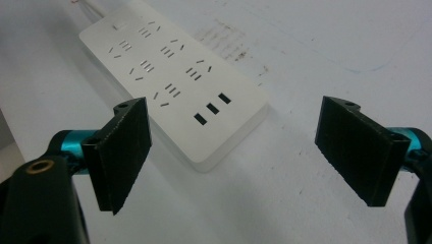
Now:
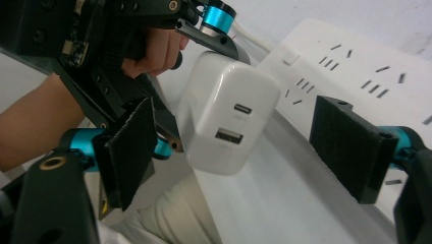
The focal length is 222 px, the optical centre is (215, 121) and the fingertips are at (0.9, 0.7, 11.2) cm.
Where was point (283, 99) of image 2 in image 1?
[107, 53]
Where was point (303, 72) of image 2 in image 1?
[126, 36]
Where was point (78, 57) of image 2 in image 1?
out of view
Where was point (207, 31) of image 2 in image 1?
out of view
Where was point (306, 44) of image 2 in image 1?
[131, 16]
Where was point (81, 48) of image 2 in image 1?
out of view
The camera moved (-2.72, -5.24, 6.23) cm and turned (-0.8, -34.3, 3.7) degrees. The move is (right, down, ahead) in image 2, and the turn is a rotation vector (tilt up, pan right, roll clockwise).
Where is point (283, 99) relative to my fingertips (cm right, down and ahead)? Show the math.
Same point in image 1: (107, 53)
Lens distortion: small
Without the rotation = (107, 53) rotated by (0.8, 34.3, -3.7) degrees = (244, 59)
Disparity in y = 59 − 99 = -40 px
Pixels from centre = 59 − 121 = -62 px
Depth = (focal length × move down − pixels from centre × move ahead) / disparity = (222 × (-5.24) − (-62) × 6.23) / (-40) = (-1163.28 − (-386.26)) / (-40) = -777.02 / (-40) = 19.4 cm
Right of the camera = (x − centre x) × depth / focal length = (283 − 215) × 19.4 / 222 = 5.9 cm
Down from the camera = (y − centre y) × depth / focal length = (99 − 121) × 19.4 / 222 = -1.9 cm
From the fingertips = (right, down, depth) − fingertips = (5.9, -1.9, 19.4) − (0.9, 0.7, 11.2) = (5.0, -2.6, 8.2) cm
Between the fingers? no
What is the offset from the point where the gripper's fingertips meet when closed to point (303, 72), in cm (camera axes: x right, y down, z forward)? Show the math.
Same point in image 1: (126, 36)
Lens distortion: small
Without the rotation = (126, 36) rotated by (0.8, 34.3, -3.7) degrees = (259, 39)
Disparity in x = 259 − 303 = -44 px
Pixels from centre = 259 − 215 = 44 px
Depth = (focal length × move right − pixels from centre × move ahead) / disparity = (222 × (-2.72) − 44 × 6.23) / (-44) = (-603.84 − 274.12) / (-44) = -877.96 / (-44) = 20.0 cm
Right of the camera = (x − centre x) × depth / focal length = (303 − 215) × 20.0 / 222 = 7.9 cm
Down from the camera = (y − centre y) × depth / focal length = (72 − 121) × 20.0 / 222 = -4.4 cm
From the fingertips = (right, down, depth) − fingertips = (7.9, -4.4, 20.0) − (0.9, 0.7, 11.2) = (7.0, -5.1, 8.8) cm
Between the fingers? no
